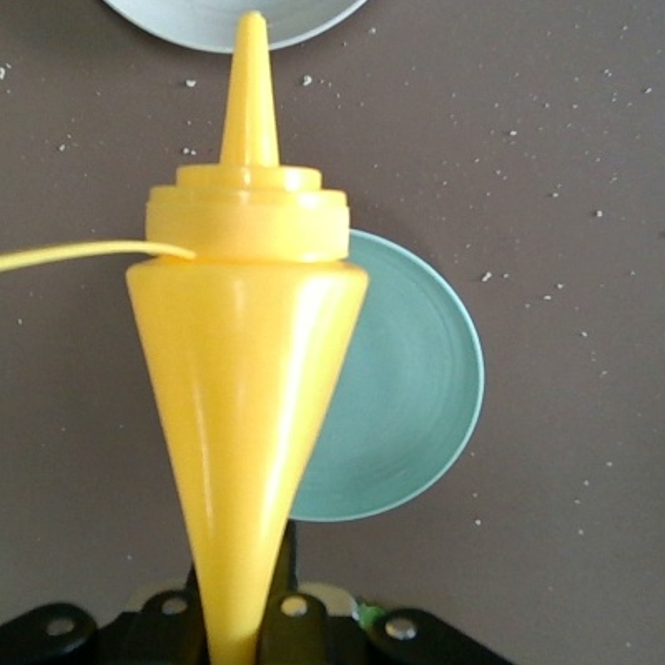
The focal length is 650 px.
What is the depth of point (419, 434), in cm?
41.0
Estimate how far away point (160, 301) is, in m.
0.106
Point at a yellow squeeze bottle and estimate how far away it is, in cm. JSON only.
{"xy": [246, 323], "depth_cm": 10.3}
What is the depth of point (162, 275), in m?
0.105
